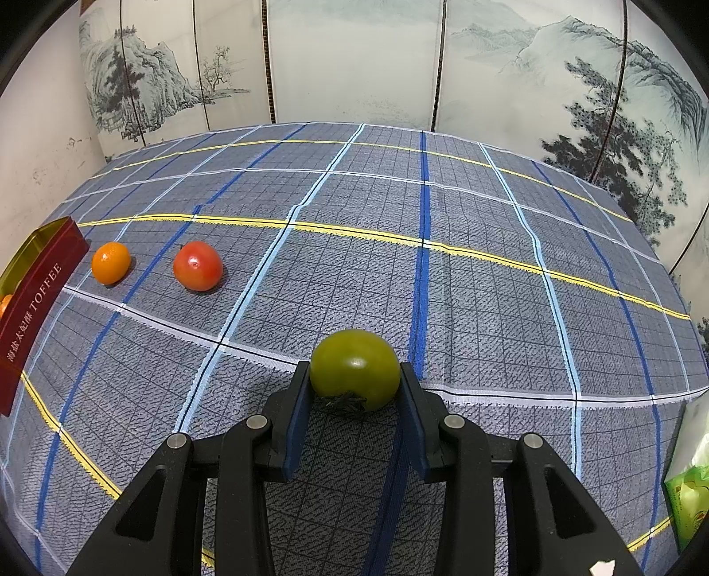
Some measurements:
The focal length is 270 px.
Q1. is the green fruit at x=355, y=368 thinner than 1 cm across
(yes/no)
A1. No

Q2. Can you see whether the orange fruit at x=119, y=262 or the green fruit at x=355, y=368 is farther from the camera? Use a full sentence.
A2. Comparing how far the orange fruit at x=119, y=262 and the green fruit at x=355, y=368 are from the camera, the farther is the orange fruit.

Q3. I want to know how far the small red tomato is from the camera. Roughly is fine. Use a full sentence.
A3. In camera coordinates, the small red tomato has a depth of 15 cm.

